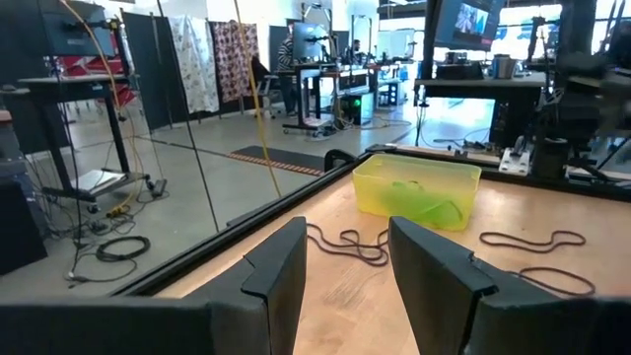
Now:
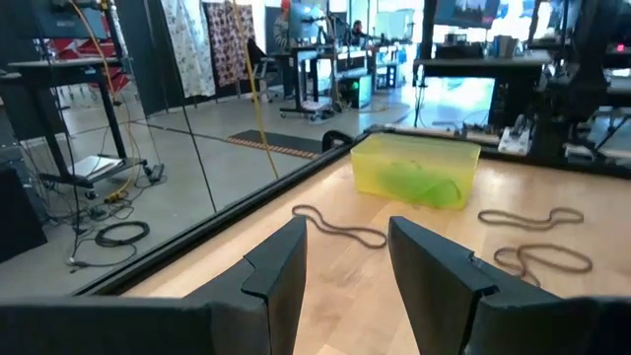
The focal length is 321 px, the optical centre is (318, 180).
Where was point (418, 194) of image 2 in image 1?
[419, 215]
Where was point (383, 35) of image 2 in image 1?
[384, 53]
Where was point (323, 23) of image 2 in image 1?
[326, 42]
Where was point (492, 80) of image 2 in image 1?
[492, 99]
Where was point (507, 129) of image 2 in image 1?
[507, 150]
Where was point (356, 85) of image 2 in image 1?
[358, 102]
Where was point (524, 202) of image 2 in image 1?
[525, 224]
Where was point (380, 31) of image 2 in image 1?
[381, 49]
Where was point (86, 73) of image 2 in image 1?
[93, 89]
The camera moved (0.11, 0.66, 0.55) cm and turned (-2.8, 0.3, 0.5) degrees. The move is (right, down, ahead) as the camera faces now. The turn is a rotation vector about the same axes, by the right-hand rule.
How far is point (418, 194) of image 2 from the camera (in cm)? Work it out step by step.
Match in image 1: (419, 215)
Lens distortion: small
Without the rotation = (419, 215) rotated by (2.8, -0.3, -0.5) degrees = (417, 198)
Parallax in y = 198 - 194 = 4 px, too small to triangulate
Estimated depth ≈ 47.7 cm
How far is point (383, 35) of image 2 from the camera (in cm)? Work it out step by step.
Match in image 1: (384, 53)
Lens distortion: small
Without the rotation = (384, 53) rotated by (2.8, -0.3, -0.5) degrees = (382, 34)
Parallax in x = 382 - 383 = -1 px, too small to triangulate
Estimated depth ≈ 465.6 cm
